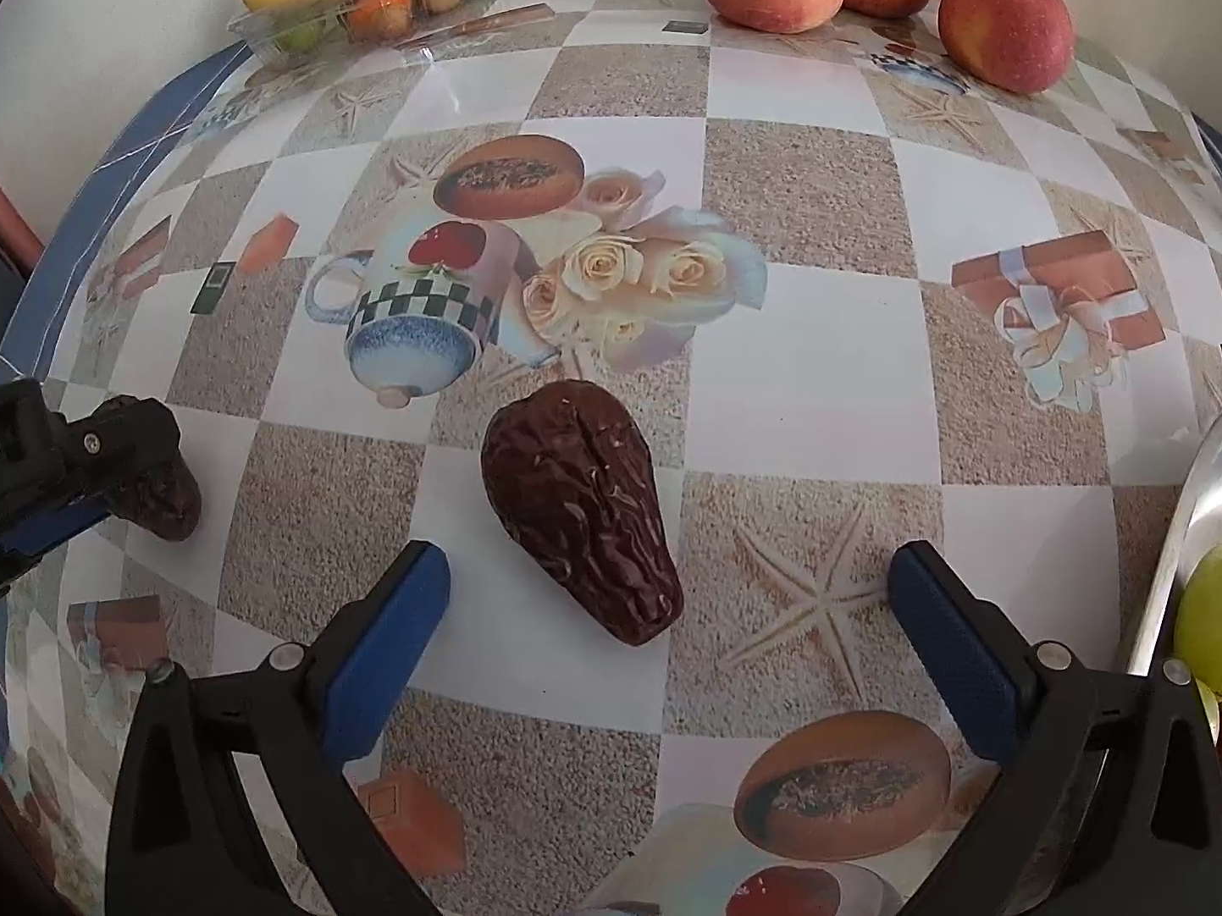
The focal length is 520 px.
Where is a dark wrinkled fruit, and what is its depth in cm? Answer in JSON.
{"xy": [566, 466], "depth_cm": 8.7}
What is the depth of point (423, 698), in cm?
9.4
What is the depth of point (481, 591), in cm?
10.5
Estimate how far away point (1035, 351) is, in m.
0.125
